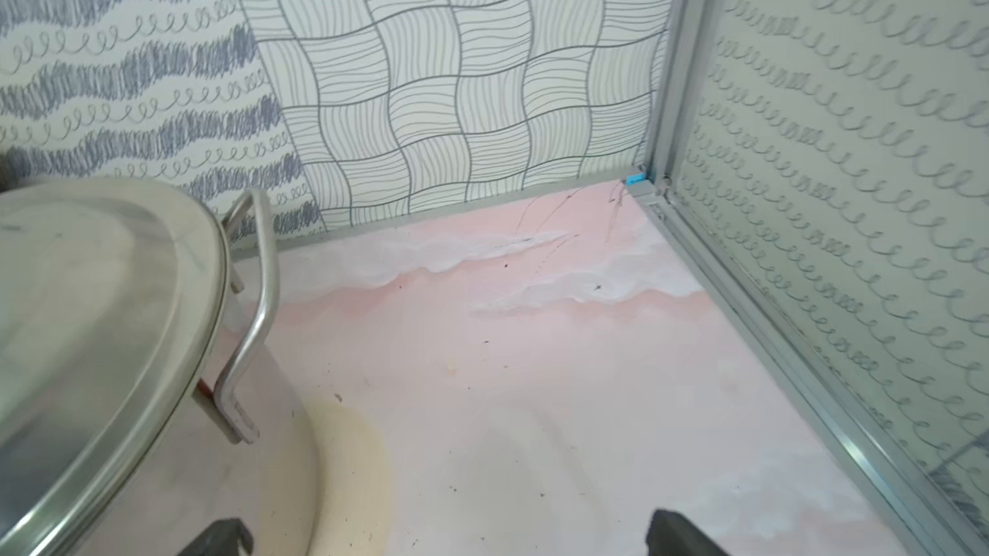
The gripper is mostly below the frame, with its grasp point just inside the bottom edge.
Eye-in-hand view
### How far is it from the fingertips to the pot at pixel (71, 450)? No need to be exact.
5 inches.

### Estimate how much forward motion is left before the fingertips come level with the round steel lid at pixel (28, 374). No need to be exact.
2 inches.

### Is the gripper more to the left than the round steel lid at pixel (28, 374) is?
No.

